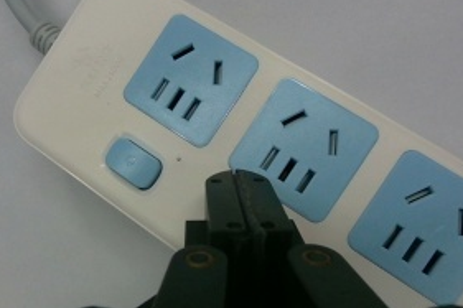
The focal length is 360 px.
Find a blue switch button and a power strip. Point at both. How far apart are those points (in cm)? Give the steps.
Blue switch button: pixel (137, 165), depth ≈ 11.5 cm
Power strip: pixel (160, 102), depth ≈ 11.7 cm
Gap across the image ≈ 2.2 cm
Depth gap = 11.7 - 11.5 = 0.2 cm
Distance = √(gap across the image² + depth gap²) = √(2.2² + 0.2²) = 2.2 cm
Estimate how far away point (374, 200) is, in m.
0.104
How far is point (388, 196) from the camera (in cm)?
10.4
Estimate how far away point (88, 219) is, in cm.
14.8
